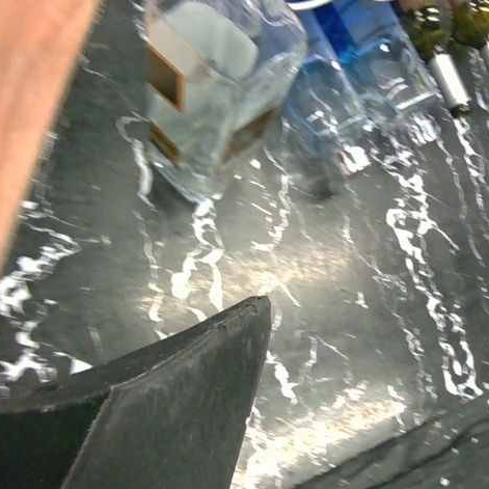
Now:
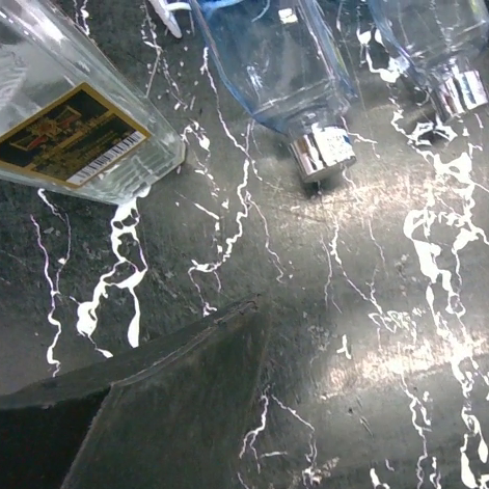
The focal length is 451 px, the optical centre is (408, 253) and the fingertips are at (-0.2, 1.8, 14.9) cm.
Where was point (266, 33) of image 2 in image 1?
[325, 90]
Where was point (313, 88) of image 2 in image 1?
[352, 122]
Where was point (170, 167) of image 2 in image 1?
[238, 177]
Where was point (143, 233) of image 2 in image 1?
[218, 223]
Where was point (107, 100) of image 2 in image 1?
[273, 114]
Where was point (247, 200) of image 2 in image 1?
[288, 202]
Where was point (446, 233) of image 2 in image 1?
[413, 223]
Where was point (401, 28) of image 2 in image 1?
[390, 93]
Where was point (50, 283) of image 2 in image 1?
[151, 260]
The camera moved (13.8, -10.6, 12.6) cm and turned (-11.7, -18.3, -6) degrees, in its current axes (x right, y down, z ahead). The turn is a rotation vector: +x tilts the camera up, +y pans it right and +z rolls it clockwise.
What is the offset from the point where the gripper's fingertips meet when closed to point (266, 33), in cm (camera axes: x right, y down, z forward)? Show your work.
Same point in image 1: (325, 90)
Lens distortion: small
Corrected for the turn = (325, 90) rotated by (11.7, 18.3, 6) degrees = (494, -25)
Parallax in x = 494 - 266 = 228 px
Pixels from centre = 494 - 408 = 86 px
Depth = (focal length * move right - pixels from centre * move ahead) / parallax = (451 * 13.8 - 86 * 12.6) / 228 = (6223.8 - 1083.6) / 228 = 5140.2 / 228 = 22.5 cm
Right of the camera = (x - centre x) * depth / focal length = (266 - 408) * 22.5 / 451 = -7.1 cm
Down from the camera = (y - centre y) * depth / focal length = (33 - 253) * 22.5 / 451 = -11.0 cm
From the fingertips = (right, down, depth) - fingertips = (-7.1, -11.0, 22.5) - (-0.2, 1.8, 14.9) = (-6.9, -12.8, 7.6) cm
Would closing now pinch that exact spot? no
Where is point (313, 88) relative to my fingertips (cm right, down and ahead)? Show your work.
Same point in image 1: (352, 122)
Lens distortion: small
Corrected for the turn = (352, 122) rotated by (11.7, 18.3, 6) degrees = (520, 12)
Parallax in x = 520 - 313 = 207 px
Pixels from centre = 520 - 408 = 112 px
Depth = (focal length * move right - pixels from centre * move ahead) / parallax = (451 * 13.8 - 112 * 12.6) / 207 = (6223.8 - 1411.2) / 207 = 4812.6 / 207 = 23.2 cm
Right of the camera = (x - centre x) * depth / focal length = (313 - 408) * 23.2 / 451 = -4.9 cm
Down from the camera = (y - centre y) * depth / focal length = (88 - 253) * 23.2 / 451 = -8.5 cm
From the fingertips = (right, down, depth) - fingertips = (-4.9, -8.5, 23.2) - (-0.2, 1.8, 14.9) = (-4.7, -10.3, 8.3) cm
Would closing now pinch that exact spot? no
